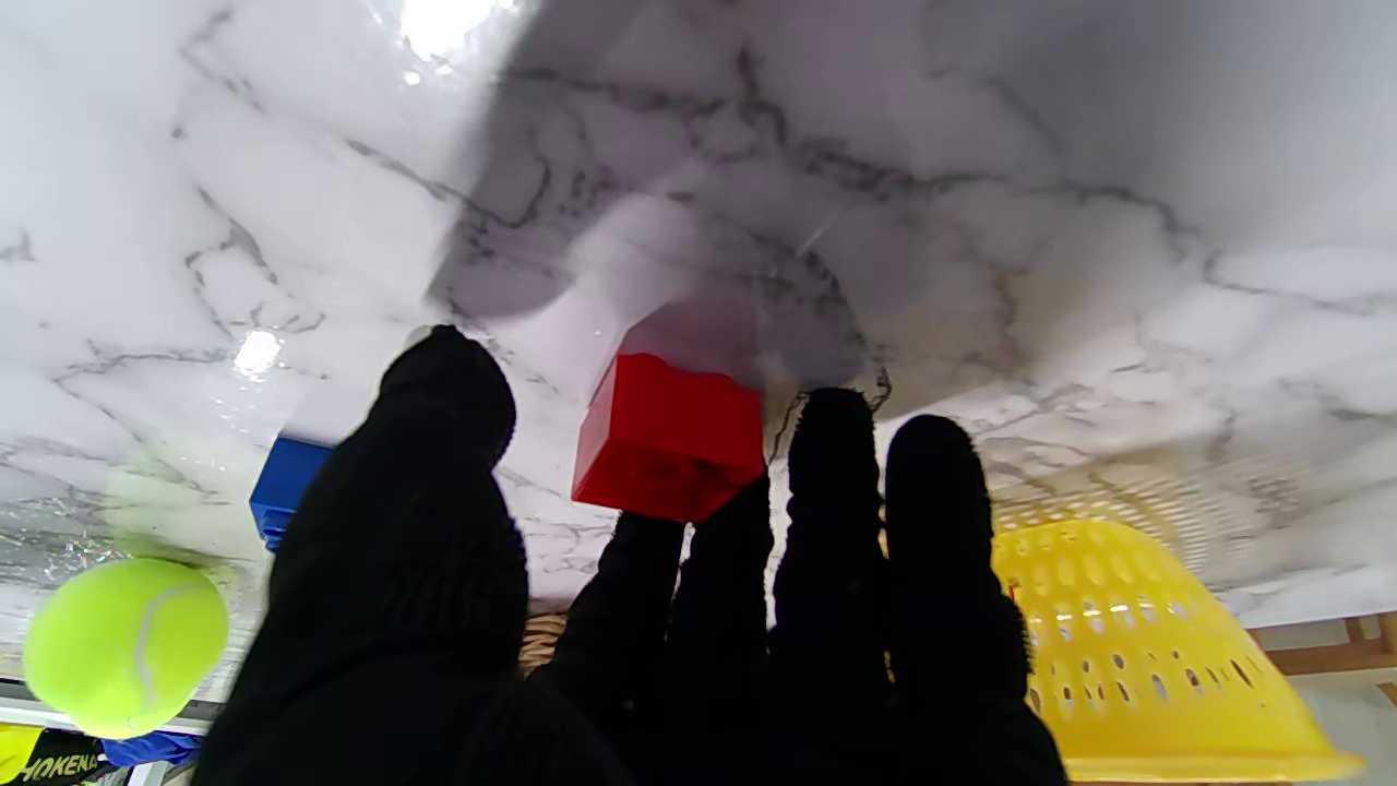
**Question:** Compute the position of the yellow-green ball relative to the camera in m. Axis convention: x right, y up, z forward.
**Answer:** (-0.215, -0.083, 0.226)

